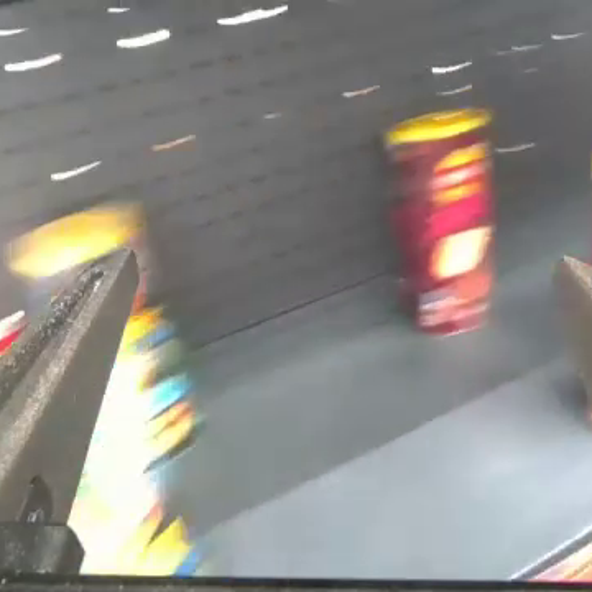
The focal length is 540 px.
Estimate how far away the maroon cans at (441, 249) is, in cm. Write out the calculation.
True span ≈ 21.1 cm
Opposite edges: (437, 113), (445, 335)
Apparent span = √((445 − 437)² + (335 − 113)²) = 222 px
Depth = focal length × true span / apparent span = 540 × 21.1 / 222 = 51.3 cm
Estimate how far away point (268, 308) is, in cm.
51.5
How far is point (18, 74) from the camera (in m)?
0.360
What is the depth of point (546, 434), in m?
0.412
